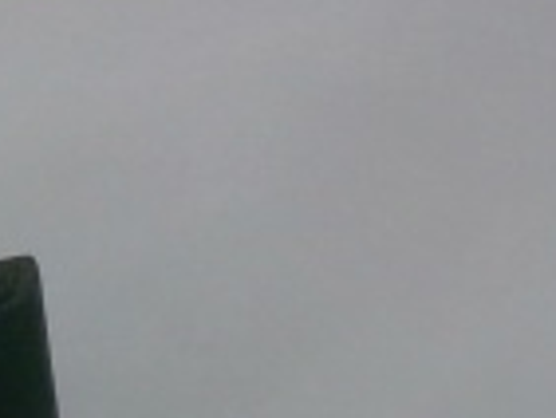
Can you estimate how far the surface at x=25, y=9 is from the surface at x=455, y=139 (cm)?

19.1 cm

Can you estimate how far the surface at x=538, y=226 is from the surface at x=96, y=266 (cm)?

13.6 cm

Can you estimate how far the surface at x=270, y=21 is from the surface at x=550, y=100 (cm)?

12.8 cm

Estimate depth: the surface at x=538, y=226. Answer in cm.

26.8 cm

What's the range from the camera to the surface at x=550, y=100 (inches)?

13.4 in

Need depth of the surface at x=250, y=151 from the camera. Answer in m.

0.295 m

